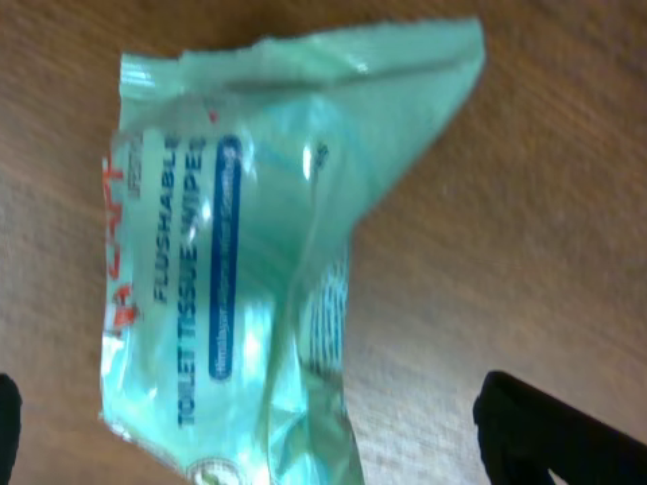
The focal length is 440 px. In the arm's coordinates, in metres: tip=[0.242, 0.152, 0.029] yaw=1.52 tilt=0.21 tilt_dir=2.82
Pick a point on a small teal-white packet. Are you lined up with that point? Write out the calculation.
Small teal-white packet: pixel (276, 130)
Going straight down, the gripper lands at: (259, 398)
Error right in the picture ≈ 0.002 m
Error up in the picture ≈ 0.056 m
Picture right, in the arm's axes = (cos(yaw), sin(yaw)) = (cos(1.52), sin(1.52)) = (0.051, 0.999)
Picture up, in the arm's axes = (-sin(yaw), cos(yaw)) = (-0.999, 0.051)
Move = error right · picture right + error up · picture up = 0.002 · (0.051, 0.999) + 0.056 · (-0.999, 0.051) = (-0.056, 0.005) m
Goal = tip + move = (0.242, 0.152) + (-0.056, 0.005) = (0.186, 0.157) m
Distance to move = √((-0.056)² + 0.005²) = 0.056 m
Lined up (within 0.02 m)? 0.056 ≥ 0.02, so no
